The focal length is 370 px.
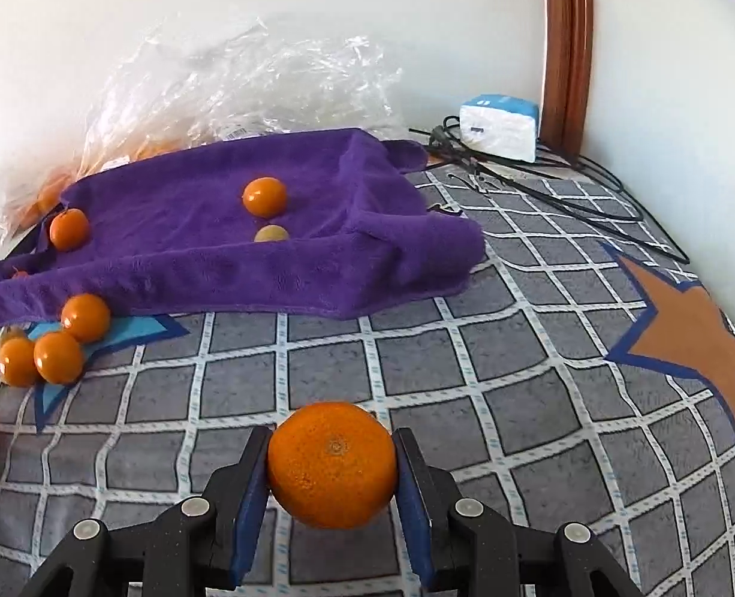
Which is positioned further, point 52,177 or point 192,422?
point 52,177

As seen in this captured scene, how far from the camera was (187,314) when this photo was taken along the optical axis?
0.20m

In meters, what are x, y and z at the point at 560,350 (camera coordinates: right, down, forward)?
(0.096, 0.023, 0.164)

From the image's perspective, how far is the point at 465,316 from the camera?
0.19 m

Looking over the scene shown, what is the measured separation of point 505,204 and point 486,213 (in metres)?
0.03

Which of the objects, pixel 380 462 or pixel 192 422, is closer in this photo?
pixel 380 462

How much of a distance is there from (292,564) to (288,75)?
0.46 m

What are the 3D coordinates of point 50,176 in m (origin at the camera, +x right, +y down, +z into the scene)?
(-0.424, -0.188, 0.348)

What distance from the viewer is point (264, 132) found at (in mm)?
364

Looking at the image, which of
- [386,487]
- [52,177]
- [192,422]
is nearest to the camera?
[386,487]

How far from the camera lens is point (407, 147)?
332 mm

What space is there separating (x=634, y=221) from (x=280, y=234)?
33.4cm

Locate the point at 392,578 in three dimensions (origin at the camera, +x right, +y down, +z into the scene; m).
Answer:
(0.011, 0.090, 0.095)

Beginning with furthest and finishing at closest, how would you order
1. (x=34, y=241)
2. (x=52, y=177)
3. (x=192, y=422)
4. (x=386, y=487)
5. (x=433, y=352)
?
(x=52, y=177) → (x=34, y=241) → (x=433, y=352) → (x=192, y=422) → (x=386, y=487)

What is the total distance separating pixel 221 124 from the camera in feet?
1.21

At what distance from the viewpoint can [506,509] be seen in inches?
4.36

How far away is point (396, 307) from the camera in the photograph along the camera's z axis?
7.78 inches

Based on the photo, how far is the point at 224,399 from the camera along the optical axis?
15.4 cm

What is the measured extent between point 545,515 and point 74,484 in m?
0.20

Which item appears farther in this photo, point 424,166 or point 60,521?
point 424,166

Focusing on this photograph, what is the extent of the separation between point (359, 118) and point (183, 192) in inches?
8.82

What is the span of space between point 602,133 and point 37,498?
27.46 inches

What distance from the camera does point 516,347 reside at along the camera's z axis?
0.550 ft
